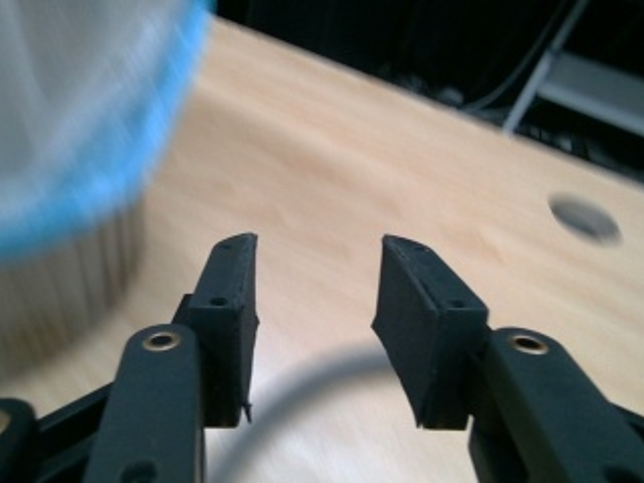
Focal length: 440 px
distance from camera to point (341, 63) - 162.3 cm
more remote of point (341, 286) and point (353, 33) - point (353, 33)
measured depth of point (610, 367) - 24.1 cm
